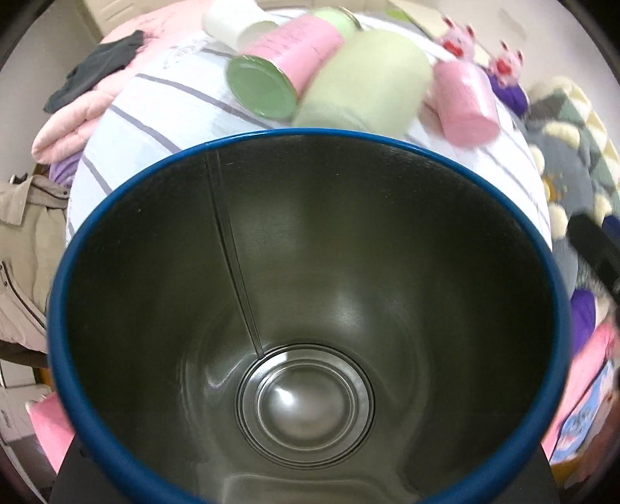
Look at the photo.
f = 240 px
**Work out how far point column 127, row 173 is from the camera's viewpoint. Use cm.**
12.6 cm

